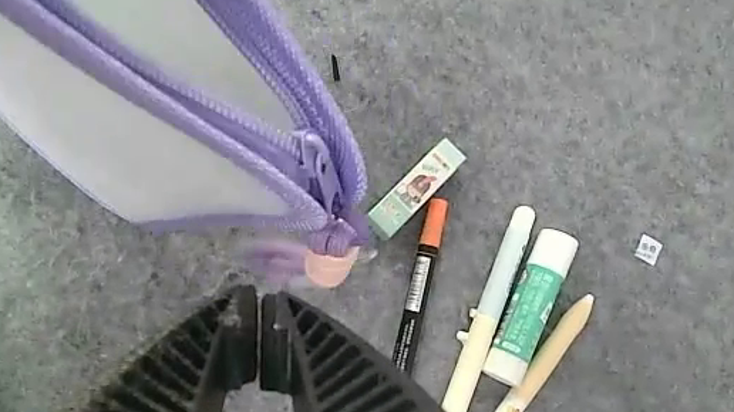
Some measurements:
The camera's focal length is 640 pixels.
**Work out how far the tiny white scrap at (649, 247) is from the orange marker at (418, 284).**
13.1 cm

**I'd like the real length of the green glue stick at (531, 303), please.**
8.3 cm

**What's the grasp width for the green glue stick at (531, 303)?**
1.9 cm

